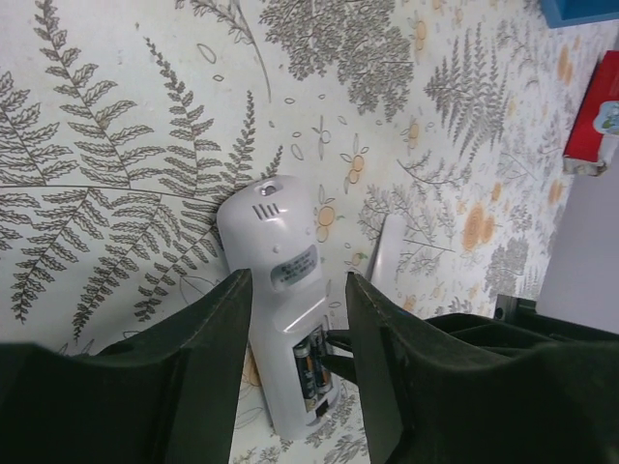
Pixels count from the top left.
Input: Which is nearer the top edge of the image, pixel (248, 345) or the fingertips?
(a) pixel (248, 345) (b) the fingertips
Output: (b) the fingertips
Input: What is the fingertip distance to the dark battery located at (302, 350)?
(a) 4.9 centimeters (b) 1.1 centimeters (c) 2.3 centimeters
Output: (a) 4.9 centimeters
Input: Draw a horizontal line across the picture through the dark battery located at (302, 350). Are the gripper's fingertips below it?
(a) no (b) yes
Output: (a) no
